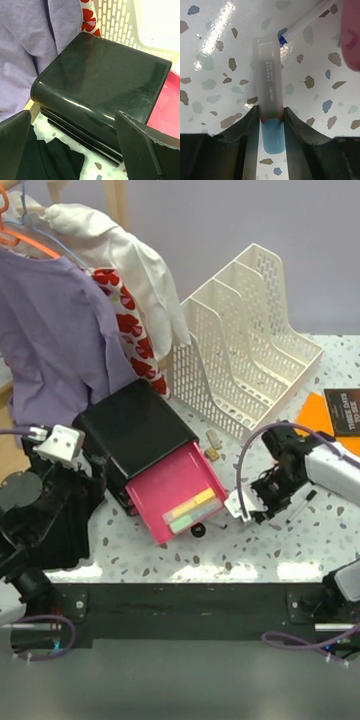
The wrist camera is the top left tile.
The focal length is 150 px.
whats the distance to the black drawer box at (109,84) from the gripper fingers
About 114 mm
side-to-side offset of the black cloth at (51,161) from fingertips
Left by 50 mm
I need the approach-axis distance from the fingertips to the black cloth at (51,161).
About 10 mm
